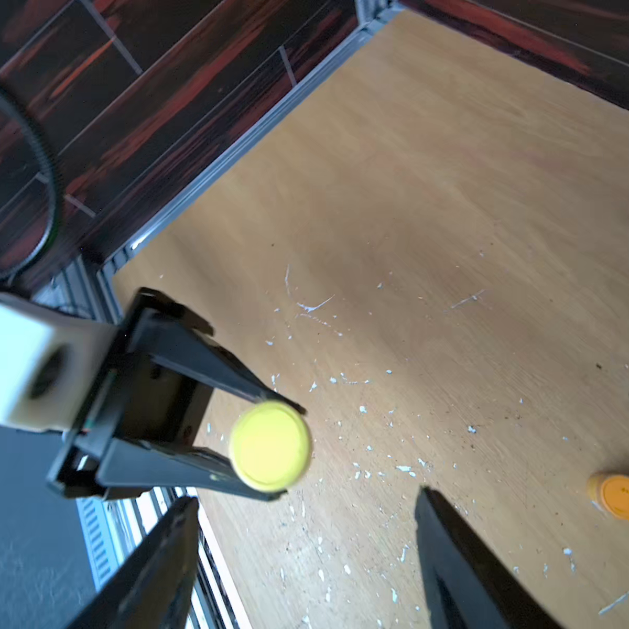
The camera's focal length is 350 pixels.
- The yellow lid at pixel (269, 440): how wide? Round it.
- About 3 centimeters across.
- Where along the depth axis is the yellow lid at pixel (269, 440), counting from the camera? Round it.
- Its depth is about 14 centimeters.
